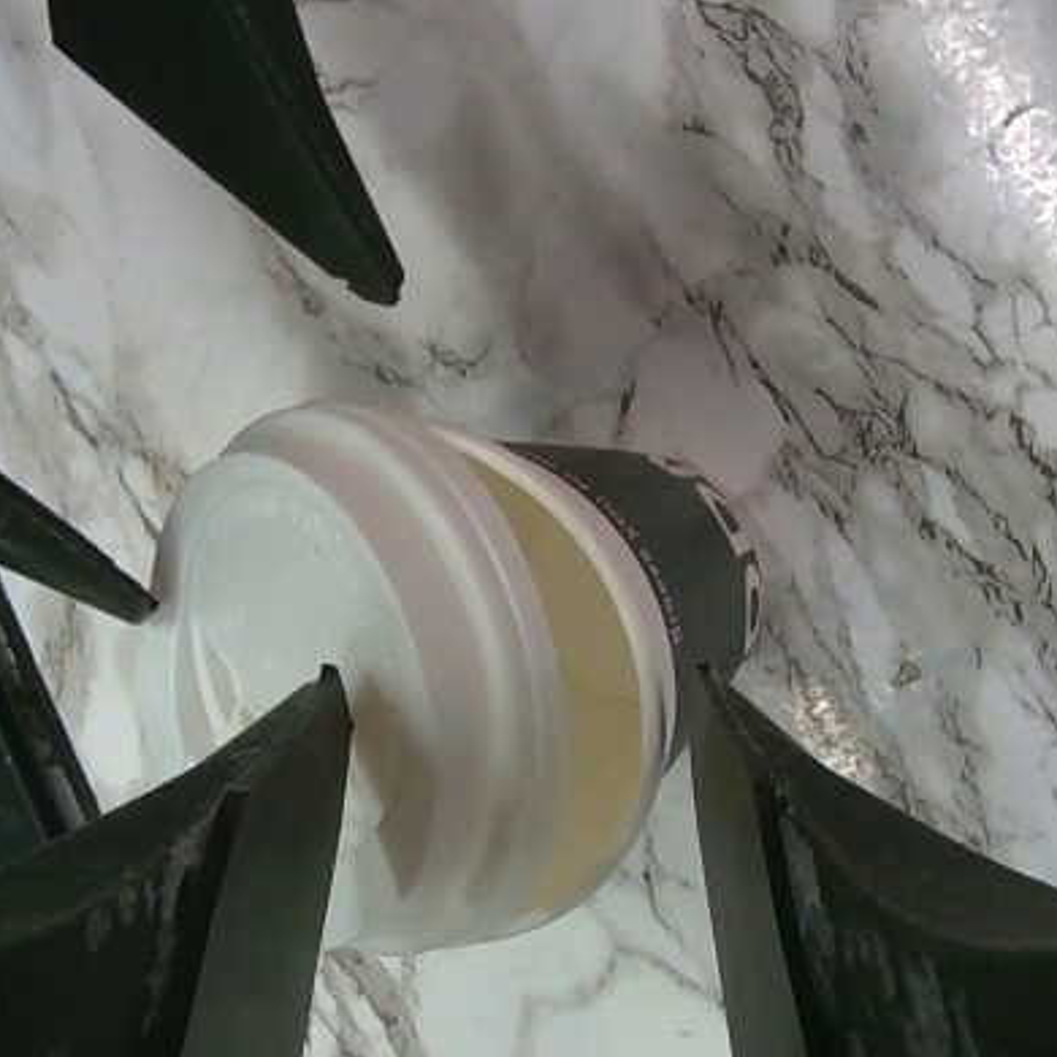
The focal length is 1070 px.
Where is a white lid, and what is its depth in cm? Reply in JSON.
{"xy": [340, 540], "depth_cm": 14.8}
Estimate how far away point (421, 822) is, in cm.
14.7
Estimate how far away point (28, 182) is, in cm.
34.0
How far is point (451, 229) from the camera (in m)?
0.274
